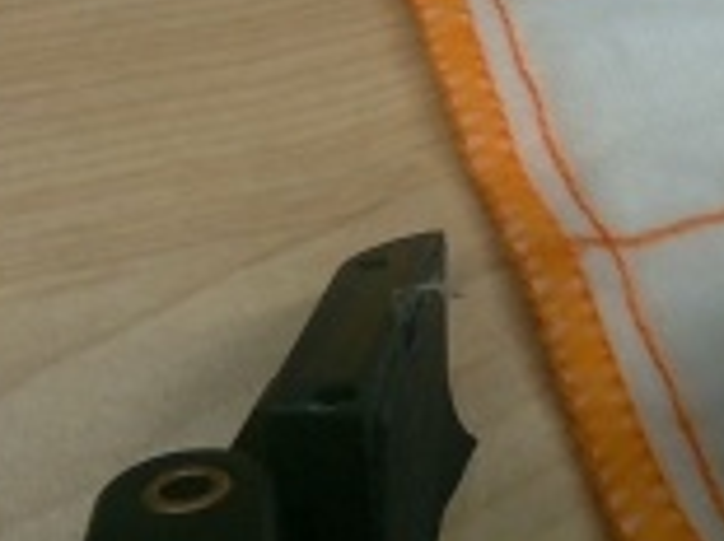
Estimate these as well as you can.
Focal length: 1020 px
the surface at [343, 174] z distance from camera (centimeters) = 12.8
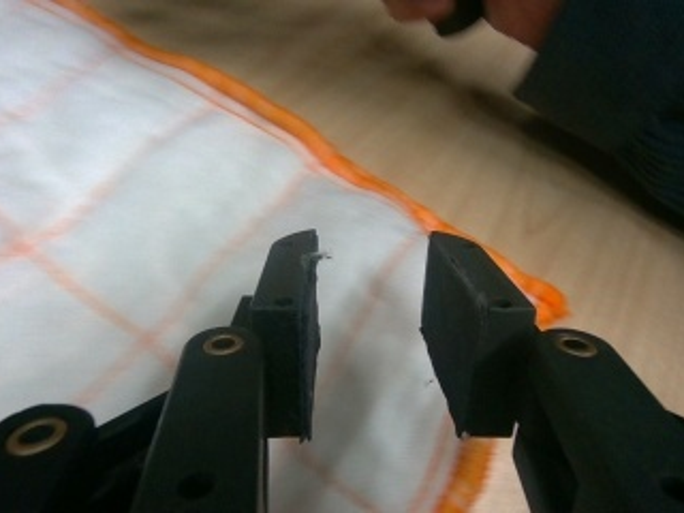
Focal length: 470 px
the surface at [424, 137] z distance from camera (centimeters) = 19.4
